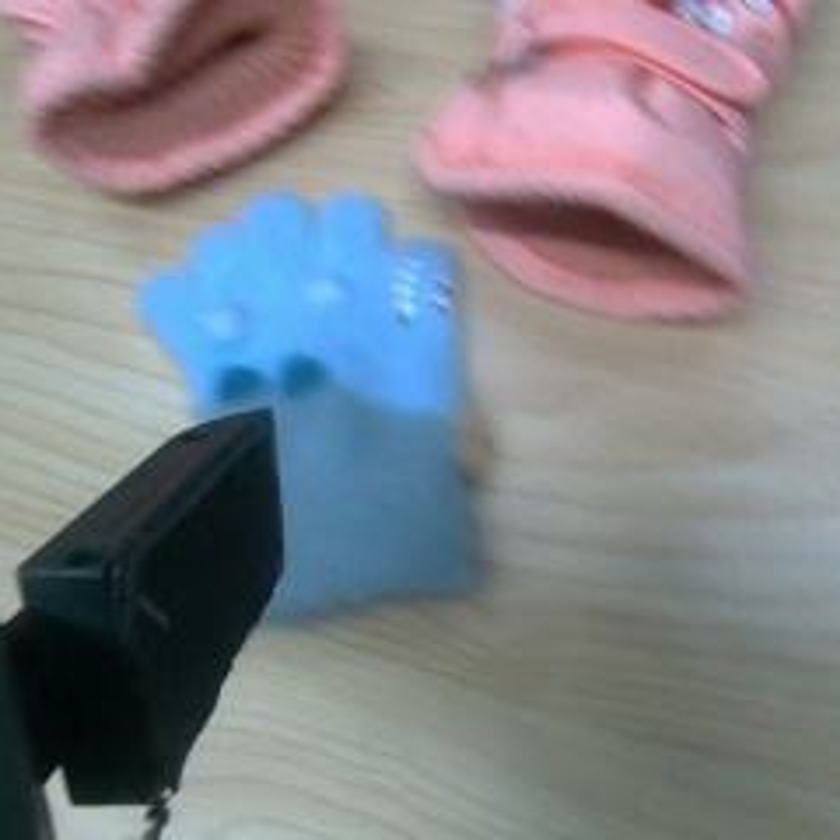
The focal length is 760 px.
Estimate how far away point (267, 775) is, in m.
0.170
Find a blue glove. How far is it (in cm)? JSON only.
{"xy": [302, 320], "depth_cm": 20.9}
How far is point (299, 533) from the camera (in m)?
0.178
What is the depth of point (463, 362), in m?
0.211
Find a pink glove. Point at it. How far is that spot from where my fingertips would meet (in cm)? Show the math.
Where the fingertips would meet: pixel (566, 463), depth ≈ 11.2 cm
Pink glove: pixel (586, 148), depth ≈ 17.8 cm
Ahead = object depth - fingertip depth = 17.8 - 11.2 = 6.6 cm
Right of the fingertips ≈ 1.0 cm
Down from the fingertips ≈ -7.0 cm
Total distance = sqrt(ahead^2 + right^2 + down^2) = sqrt(6.6^2 + 1.0^2 + (-7.0)^2) = 9.7 cm
